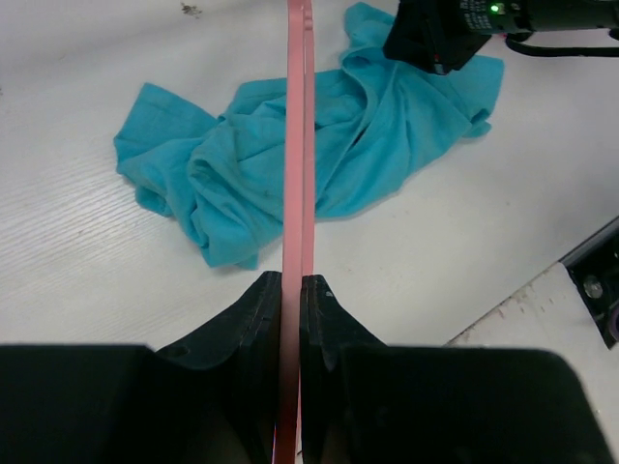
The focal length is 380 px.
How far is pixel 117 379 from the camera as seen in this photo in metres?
0.03

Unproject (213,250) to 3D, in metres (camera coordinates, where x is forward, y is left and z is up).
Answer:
(0.319, 0.078, -0.011)

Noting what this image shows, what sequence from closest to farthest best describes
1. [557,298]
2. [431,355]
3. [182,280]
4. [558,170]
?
1. [431,355]
2. [182,280]
3. [557,298]
4. [558,170]

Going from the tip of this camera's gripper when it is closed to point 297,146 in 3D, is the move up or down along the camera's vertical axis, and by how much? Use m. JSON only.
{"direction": "up", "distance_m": 0.051}

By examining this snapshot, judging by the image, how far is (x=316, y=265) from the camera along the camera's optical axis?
1.250 feet

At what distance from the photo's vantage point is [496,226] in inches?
17.74

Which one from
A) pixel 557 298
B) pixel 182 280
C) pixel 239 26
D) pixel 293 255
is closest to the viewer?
pixel 293 255

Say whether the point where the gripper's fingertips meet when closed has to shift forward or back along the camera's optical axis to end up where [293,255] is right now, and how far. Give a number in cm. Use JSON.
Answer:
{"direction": "back", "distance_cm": 2.2}

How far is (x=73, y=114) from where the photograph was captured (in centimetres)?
34.2

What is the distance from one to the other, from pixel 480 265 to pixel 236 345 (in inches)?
16.47

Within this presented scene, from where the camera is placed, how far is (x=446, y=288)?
418 millimetres

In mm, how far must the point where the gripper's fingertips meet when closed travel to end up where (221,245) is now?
175

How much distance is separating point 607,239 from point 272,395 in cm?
55.4

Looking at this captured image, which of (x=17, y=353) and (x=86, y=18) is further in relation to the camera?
(x=86, y=18)

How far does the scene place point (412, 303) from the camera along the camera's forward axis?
1.325 feet

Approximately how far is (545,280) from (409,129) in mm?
256

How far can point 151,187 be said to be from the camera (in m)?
0.32

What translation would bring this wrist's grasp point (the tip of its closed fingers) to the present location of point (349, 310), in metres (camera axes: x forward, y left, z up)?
(0.234, -0.050, -0.057)

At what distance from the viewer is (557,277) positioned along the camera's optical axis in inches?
18.17

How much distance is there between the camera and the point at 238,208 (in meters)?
0.31

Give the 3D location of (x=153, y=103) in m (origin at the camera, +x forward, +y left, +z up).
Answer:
(0.359, 0.146, 0.128)

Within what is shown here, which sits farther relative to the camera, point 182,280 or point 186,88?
point 186,88

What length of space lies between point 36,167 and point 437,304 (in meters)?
0.41

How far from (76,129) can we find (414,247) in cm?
35.4

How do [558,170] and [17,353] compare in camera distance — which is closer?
[17,353]

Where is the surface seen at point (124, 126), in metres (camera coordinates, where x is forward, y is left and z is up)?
(0.349, 0.169, 0.104)
